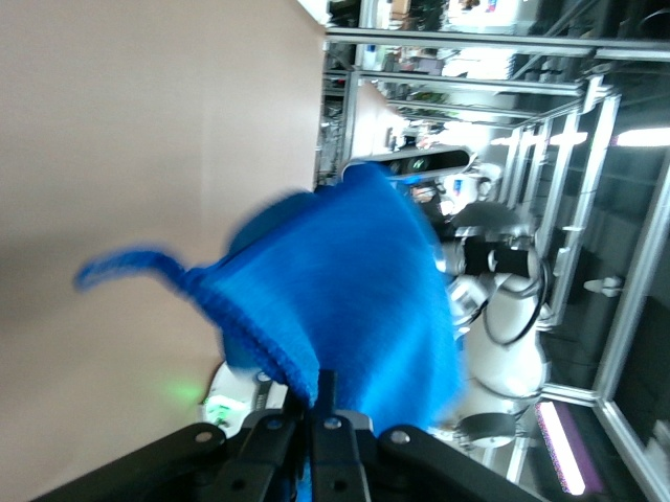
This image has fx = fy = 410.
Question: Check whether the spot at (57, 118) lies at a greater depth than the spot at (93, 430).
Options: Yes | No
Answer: No

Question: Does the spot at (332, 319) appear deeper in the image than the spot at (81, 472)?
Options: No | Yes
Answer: No

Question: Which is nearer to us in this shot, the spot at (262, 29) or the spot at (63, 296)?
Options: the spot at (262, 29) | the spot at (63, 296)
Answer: the spot at (63, 296)

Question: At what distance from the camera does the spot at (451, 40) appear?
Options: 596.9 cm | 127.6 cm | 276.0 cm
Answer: 127.6 cm

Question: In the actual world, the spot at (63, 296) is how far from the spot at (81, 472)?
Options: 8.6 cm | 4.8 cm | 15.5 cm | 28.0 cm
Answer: 28.0 cm

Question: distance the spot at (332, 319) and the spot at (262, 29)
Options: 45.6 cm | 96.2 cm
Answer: 96.2 cm

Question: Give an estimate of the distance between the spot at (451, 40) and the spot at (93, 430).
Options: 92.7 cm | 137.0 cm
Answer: 137.0 cm

